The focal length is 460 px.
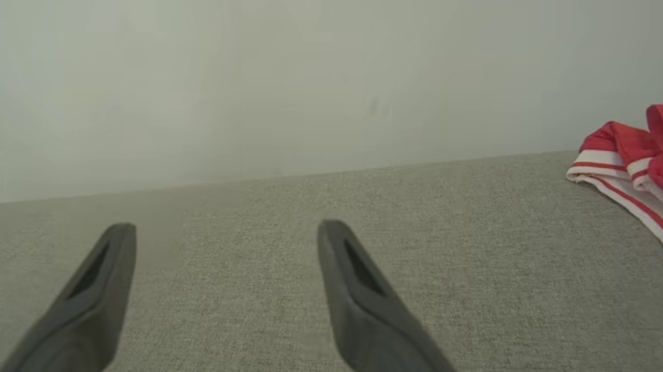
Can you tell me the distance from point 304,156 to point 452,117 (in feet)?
0.508

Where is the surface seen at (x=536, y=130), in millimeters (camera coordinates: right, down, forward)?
(192, -53, 478)

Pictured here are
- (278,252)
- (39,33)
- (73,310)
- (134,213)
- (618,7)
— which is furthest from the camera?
(39,33)

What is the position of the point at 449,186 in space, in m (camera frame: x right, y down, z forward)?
(0.074, 0.000, 0.313)

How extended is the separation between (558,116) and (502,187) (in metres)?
0.209

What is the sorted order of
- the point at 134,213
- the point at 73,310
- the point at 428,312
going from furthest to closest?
1. the point at 134,213
2. the point at 428,312
3. the point at 73,310

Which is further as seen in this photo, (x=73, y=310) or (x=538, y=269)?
(x=538, y=269)

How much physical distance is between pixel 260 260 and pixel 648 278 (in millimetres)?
177

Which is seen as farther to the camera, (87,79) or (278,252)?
(87,79)

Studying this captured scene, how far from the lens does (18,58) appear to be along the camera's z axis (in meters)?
0.495

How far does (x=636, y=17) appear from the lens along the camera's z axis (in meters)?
0.423

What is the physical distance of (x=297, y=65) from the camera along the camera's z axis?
1.539ft

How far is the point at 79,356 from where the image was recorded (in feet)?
0.225

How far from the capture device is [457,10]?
1.417 ft

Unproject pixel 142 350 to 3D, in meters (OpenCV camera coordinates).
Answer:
(-0.090, 0.079, 0.206)

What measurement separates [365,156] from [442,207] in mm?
228

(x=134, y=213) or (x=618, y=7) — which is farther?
(x=618, y=7)

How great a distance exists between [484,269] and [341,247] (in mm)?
152

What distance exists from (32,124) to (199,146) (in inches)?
9.32

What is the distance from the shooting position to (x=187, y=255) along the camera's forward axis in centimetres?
27.3

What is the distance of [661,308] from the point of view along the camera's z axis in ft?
0.658

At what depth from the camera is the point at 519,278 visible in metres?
0.225

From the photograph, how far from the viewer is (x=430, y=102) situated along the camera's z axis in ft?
1.558
